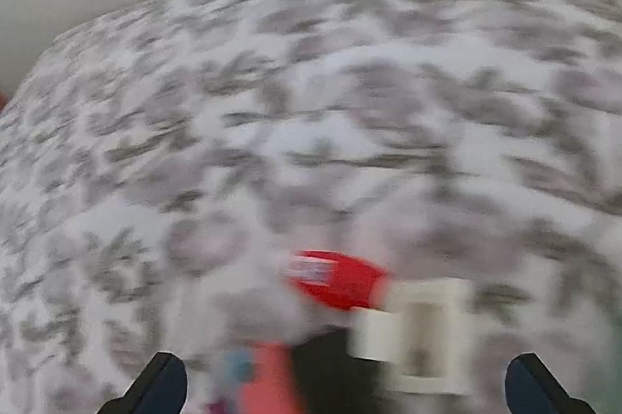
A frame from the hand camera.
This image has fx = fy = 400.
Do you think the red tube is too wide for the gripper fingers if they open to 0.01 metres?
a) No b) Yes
b)
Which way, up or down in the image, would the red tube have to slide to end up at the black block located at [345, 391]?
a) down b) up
a)
